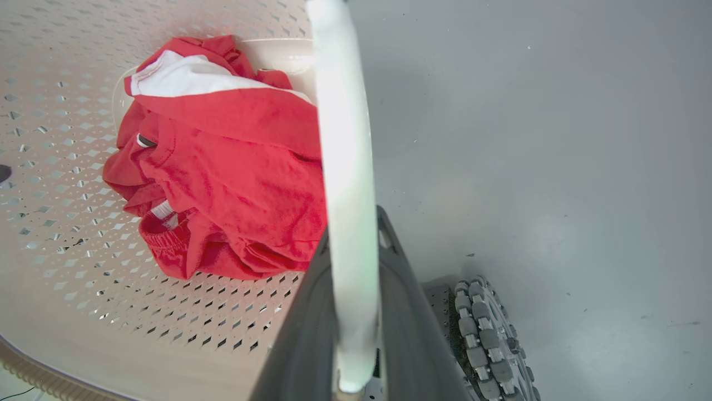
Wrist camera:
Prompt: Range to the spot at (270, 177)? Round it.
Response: Its depth is about 21 centimetres.

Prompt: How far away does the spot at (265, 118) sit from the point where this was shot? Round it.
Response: Estimated at 20 centimetres.

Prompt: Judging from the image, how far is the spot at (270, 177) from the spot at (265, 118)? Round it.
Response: Somewhere around 4 centimetres.

